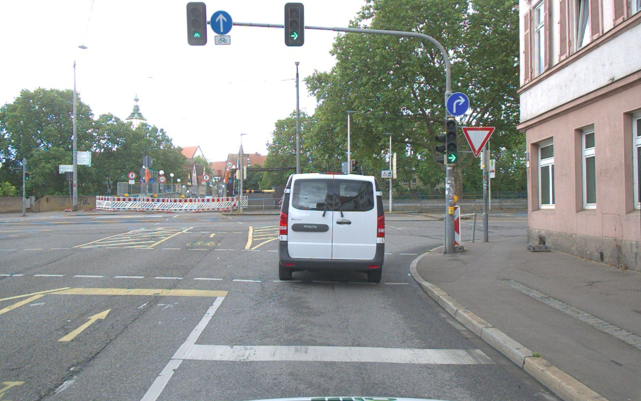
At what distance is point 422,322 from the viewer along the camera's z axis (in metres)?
6.62

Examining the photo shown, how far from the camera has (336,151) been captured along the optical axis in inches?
1735

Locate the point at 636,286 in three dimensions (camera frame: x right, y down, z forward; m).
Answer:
(4.96, 1.36, 8.59)

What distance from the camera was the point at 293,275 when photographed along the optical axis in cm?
941

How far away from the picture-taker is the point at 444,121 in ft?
167

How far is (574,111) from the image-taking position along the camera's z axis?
1272cm

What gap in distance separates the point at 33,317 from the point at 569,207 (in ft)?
38.2

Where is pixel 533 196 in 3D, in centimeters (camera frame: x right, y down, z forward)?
(598, -1, 1548)

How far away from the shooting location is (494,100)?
41859mm

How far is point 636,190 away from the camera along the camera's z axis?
1047 cm

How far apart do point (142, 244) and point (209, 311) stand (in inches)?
350

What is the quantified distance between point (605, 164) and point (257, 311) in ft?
27.1

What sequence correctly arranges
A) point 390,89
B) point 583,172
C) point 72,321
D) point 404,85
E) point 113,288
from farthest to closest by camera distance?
point 390,89
point 404,85
point 583,172
point 113,288
point 72,321

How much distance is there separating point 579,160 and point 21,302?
11.6m

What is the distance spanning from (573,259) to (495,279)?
3545 millimetres

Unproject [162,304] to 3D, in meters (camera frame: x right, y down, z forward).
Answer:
(-2.22, 1.39, 7.30)

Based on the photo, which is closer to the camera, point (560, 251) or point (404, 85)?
point (560, 251)

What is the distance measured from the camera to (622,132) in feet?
35.0

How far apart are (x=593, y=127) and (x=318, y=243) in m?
7.44

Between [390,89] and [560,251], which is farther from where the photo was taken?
[390,89]

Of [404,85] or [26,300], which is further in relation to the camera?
[404,85]

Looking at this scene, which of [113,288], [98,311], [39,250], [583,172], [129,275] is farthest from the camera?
[39,250]

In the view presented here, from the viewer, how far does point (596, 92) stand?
11.5 m
